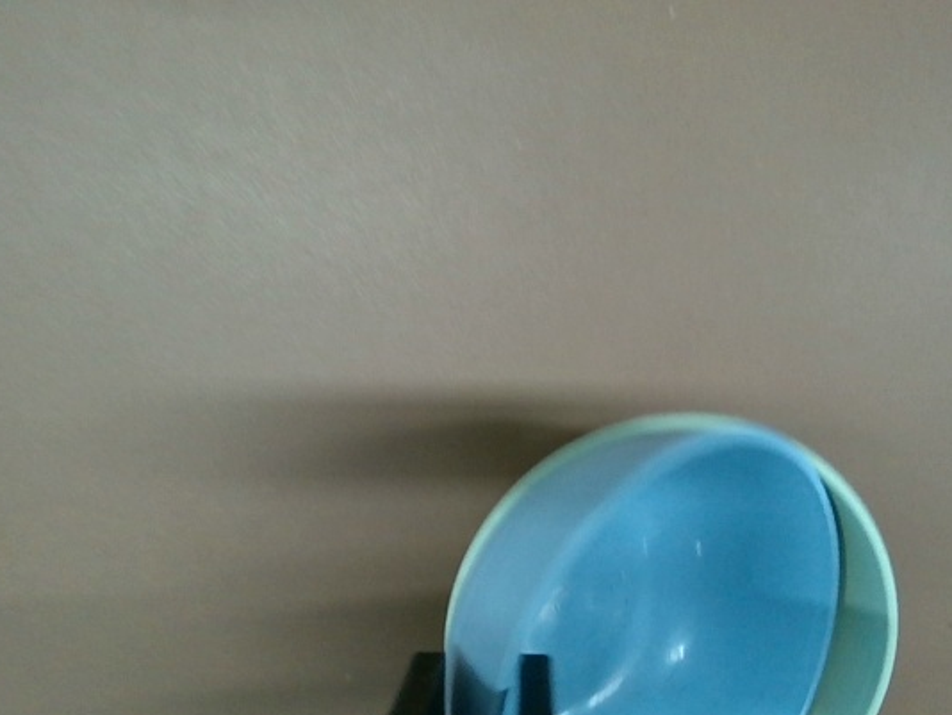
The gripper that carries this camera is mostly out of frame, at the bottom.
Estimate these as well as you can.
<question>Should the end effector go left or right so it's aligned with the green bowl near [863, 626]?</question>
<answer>I'd say right.</answer>
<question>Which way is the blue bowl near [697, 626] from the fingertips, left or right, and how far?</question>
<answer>Estimate: 6.4 centimeters to the right.</answer>
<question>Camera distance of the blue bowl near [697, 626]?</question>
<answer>The camera is 21.5 centimeters from the blue bowl near [697, 626].</answer>
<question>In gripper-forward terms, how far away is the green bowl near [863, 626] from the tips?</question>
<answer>The green bowl near [863, 626] is 5.0 centimeters ahead.</answer>
